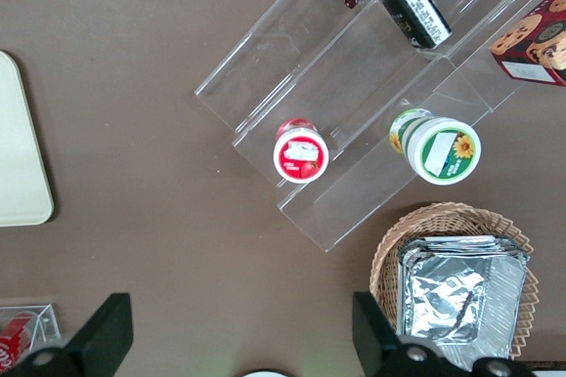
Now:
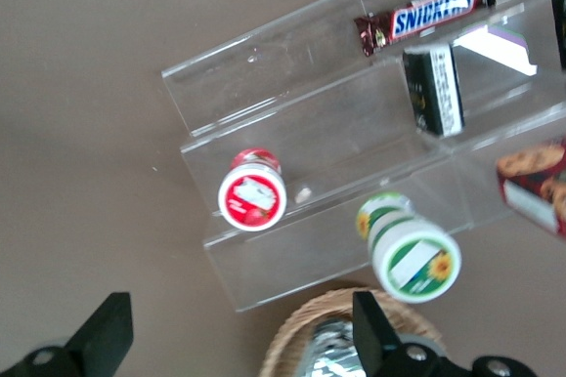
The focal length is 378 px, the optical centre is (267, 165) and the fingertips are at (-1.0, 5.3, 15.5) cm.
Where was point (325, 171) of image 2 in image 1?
[352, 115]
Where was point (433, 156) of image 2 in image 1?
[434, 65]
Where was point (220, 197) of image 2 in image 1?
[276, 164]
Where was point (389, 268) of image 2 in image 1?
[422, 163]
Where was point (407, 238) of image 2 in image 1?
[426, 135]
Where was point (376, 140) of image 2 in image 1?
[386, 73]
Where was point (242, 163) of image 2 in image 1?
[283, 133]
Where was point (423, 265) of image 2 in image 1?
[449, 150]
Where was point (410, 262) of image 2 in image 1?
[437, 152]
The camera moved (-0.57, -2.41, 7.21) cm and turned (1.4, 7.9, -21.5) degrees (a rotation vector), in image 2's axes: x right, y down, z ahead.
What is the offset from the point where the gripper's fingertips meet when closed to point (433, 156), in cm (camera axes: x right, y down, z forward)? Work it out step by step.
Same point in image 1: (434, 65)
Lens distortion: small
Without the rotation = (434, 65) rotated by (-1.4, -7.9, 21.5) degrees = (397, 134)
Shift in x = 397 - 433 = -36 px
Pixels from centre = 397 - 267 = 130 px
Depth = (focal length * move right - pixels from centre * move ahead) / shift = (378 * (-0.57) - 130 * 7.21) / (-36) = (-215.46 - 937.3) / (-36) = -1152.76 / (-36) = 32.0 cm
Right of the camera = (x - centre x) * depth / focal length = (433 - 267) * 32.0 / 378 = 14.1 cm
Down from the camera = (y - centre y) * depth / focal length = (156 - 165) * 32.0 / 378 = -0.8 cm
From the fingertips = (right, down, depth) - fingertips = (14.1, -0.8, 32.0) - (-1.0, 5.3, 15.5) = (15.1, -6.1, 16.5) cm
Would closing now pinch that exact spot? no
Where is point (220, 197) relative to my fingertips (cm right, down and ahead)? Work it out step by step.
Same point in image 1: (276, 164)
Lens distortion: small
Without the rotation = (276, 164) rotated by (-1.4, -7.9, 21.5) degrees = (223, 167)
Shift in y = 167 - 197 = -30 px
Pixels from centre = 167 - 165 = 2 px
Depth = (focal length * move down - pixels from centre * move ahead) / shift = (378 * (-2.41) - 2 * 7.21) / (-30) = (-910.98 - 14.42) / (-30) = -925.4 / (-30) = 30.8 cm
Right of the camera = (x - centre x) * depth / focal length = (220 - 267) * 30.8 / 378 = -3.8 cm
Down from the camera = (y - centre y) * depth / focal length = (197 - 165) * 30.8 / 378 = 2.6 cm
From the fingertips = (right, down, depth) - fingertips = (-3.8, 2.6, 30.8) - (-1.0, 5.3, 15.5) = (-2.8, -2.7, 15.3) cm
Would closing now pinch that exact spot? no
